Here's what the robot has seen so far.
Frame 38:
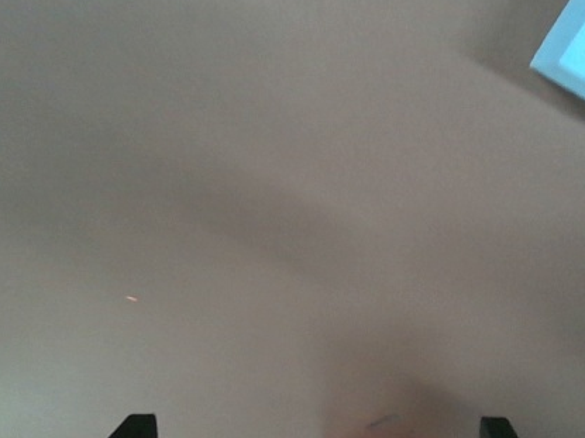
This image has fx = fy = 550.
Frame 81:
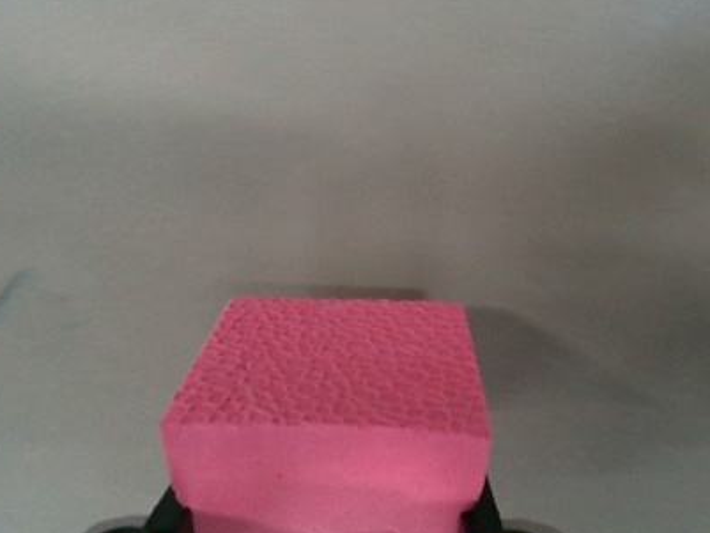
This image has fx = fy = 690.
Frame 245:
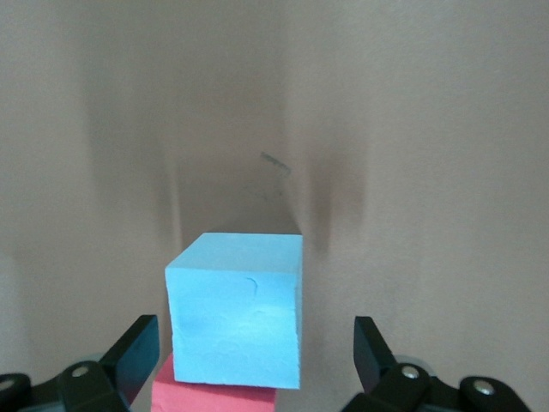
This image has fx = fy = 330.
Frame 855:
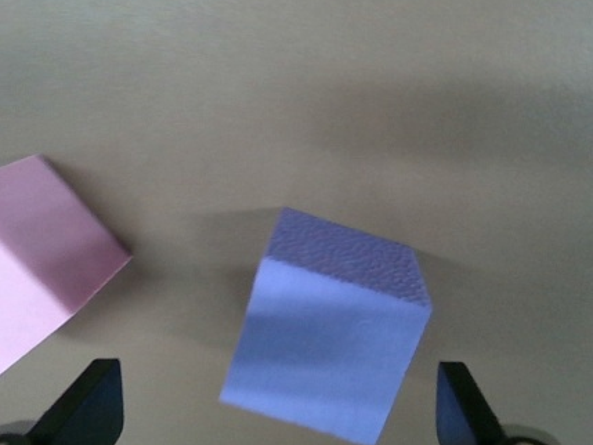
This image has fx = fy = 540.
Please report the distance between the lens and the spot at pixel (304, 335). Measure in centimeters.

18.8 cm

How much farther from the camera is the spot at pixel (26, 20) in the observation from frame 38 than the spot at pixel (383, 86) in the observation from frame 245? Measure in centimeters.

10.4 cm

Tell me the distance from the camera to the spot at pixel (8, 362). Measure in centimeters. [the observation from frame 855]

20.1 cm

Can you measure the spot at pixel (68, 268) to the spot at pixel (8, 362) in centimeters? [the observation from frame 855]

3.9 cm

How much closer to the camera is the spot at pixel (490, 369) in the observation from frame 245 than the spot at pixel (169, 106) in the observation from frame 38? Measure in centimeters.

7.0 cm

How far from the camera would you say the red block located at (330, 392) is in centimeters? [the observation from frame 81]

13.4 cm

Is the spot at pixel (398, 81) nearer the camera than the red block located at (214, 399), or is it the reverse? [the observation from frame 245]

the red block located at (214, 399)

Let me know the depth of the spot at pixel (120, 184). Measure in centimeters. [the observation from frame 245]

20.5 cm

